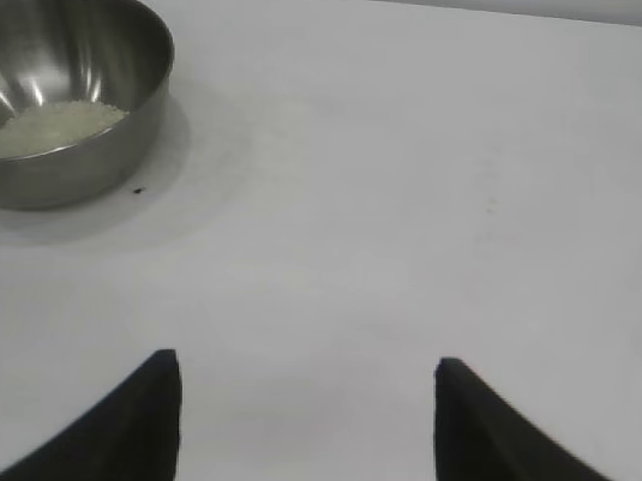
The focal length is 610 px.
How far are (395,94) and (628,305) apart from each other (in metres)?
0.232

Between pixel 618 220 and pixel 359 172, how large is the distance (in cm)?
17.6

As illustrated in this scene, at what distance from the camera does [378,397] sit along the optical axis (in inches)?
13.35

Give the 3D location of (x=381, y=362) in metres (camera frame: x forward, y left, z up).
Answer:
(0.351, -0.034, -0.070)

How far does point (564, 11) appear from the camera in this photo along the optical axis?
574mm

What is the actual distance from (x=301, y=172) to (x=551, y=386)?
213mm

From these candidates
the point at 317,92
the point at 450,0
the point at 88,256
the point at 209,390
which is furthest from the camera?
the point at 450,0

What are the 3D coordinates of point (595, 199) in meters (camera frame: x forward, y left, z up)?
(0.427, -0.188, 0.028)

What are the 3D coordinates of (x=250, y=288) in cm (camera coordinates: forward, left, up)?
(37.7, 4.3, -3.0)

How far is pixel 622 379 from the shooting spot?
0.348 metres

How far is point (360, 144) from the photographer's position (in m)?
0.456

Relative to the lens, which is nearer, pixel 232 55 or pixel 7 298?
pixel 7 298

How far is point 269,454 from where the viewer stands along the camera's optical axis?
321 mm

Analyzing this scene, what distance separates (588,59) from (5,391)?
49.9 cm

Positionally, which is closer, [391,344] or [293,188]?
[391,344]

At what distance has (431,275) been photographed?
387 millimetres

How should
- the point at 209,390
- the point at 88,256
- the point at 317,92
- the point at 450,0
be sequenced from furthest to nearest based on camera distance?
the point at 450,0, the point at 317,92, the point at 88,256, the point at 209,390

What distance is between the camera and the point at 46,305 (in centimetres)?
36.9

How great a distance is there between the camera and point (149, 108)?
379mm

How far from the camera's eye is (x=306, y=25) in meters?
0.554

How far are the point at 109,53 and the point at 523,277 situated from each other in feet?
1.084

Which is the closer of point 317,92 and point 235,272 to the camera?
point 235,272

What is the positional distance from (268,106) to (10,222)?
0.203 m
